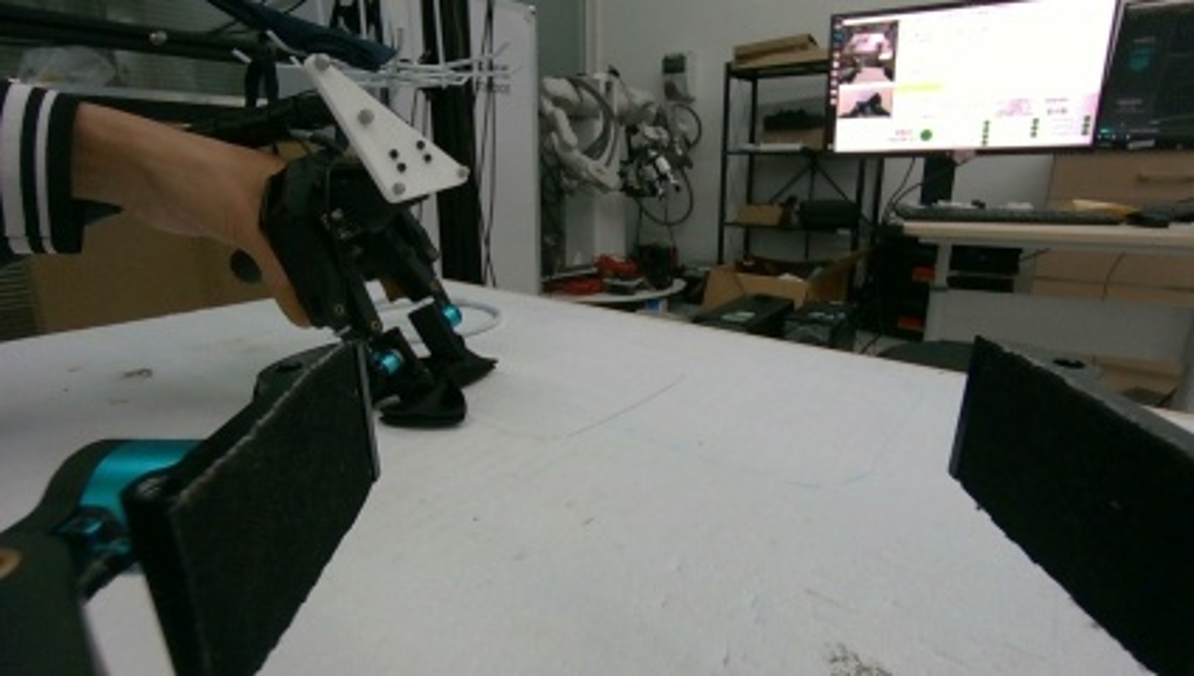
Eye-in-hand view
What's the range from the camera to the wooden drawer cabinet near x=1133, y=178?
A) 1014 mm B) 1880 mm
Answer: B
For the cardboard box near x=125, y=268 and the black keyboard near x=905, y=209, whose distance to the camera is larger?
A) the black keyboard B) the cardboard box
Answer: B
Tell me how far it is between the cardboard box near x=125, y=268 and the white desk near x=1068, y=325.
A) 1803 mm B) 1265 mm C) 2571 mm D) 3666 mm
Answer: C
